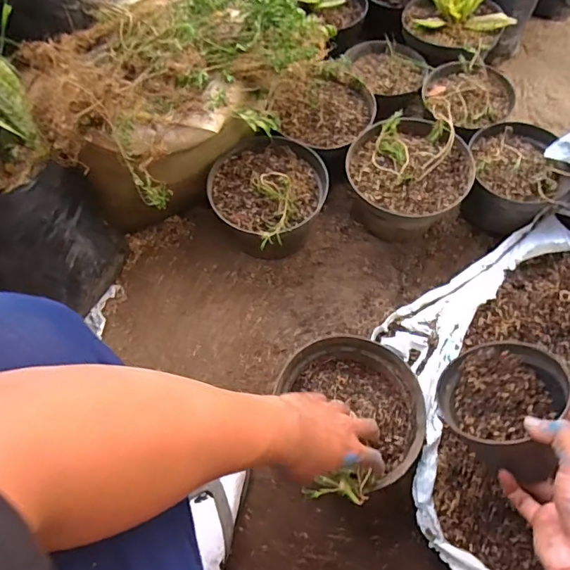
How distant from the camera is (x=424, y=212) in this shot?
0.668m

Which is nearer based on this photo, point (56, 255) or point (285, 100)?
point (56, 255)

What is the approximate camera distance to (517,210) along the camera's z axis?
71.1 centimetres

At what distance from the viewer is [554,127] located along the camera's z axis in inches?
34.44

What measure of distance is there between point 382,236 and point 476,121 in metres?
0.235

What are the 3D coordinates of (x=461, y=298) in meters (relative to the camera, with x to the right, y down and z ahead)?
(0.246, 0.018, 0.661)

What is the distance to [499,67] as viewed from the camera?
944 millimetres

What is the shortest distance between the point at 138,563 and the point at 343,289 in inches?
20.41

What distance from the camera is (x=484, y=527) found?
536 mm

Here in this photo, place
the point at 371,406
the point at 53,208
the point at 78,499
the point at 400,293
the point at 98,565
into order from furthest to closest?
the point at 400,293, the point at 53,208, the point at 371,406, the point at 98,565, the point at 78,499

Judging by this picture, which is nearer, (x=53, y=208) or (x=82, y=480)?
(x=82, y=480)

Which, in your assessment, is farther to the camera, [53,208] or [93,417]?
[53,208]

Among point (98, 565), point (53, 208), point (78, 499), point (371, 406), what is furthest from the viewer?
point (53, 208)

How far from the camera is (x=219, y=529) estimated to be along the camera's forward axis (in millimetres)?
571

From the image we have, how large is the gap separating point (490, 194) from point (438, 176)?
7.9cm

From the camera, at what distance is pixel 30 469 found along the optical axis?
0.195 metres

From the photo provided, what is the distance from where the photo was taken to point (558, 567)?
356 mm

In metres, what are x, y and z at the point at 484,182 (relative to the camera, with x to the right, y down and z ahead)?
(0.293, -0.150, 0.699)

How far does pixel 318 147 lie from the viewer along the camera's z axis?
734 millimetres

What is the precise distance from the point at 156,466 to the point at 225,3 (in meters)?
0.645

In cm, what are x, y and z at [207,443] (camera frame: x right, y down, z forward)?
(-4.8, 9.8, 29.5)

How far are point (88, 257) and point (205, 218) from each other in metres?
0.208

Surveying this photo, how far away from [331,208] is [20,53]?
49.3cm
